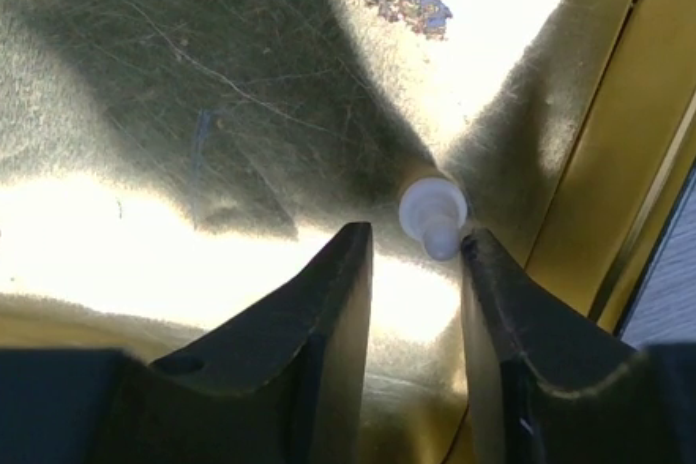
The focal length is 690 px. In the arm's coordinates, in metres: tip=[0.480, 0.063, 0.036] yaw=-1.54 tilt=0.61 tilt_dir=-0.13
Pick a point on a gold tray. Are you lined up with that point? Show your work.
Gold tray: at (175, 0)
Where the gripper would land if lowered straight down: (408, 228)
Offset right in the image ≈ -0.048 m
Offset up in the image ≈ 0.052 m
Image right, in the arm's axes = (cos(yaw), sin(yaw)) = (cos(-1.54), sin(-1.54)) = (0.031, -1.000)
Image up, in the arm's axes = (-sin(yaw), cos(yaw)) = (1.000, 0.031)
Move = offset right × image right + offset up × image up = -0.048 × (0.031, -1.000) + 0.052 × (1.000, 0.031) = (0.051, 0.050) m
New position = tip + move = (0.480, 0.063) + (0.051, 0.050) = (0.531, 0.113) m
Length of the move = √(0.051² + 0.050²) = 0.071 m
Lined up (within 0.02 m)? 0.071 ≥ 0.02, so no
